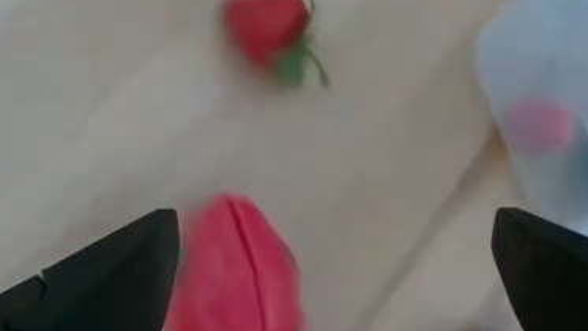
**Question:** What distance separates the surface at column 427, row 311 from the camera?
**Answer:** 24.1 cm

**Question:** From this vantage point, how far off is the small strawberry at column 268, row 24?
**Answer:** 20.1 cm

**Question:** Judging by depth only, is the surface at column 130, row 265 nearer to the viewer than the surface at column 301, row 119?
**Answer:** yes

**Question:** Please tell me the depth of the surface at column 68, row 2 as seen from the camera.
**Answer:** 19.5 cm

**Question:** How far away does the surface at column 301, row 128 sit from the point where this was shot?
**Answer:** 22.7 cm

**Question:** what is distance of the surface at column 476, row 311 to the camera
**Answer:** 25.1 cm

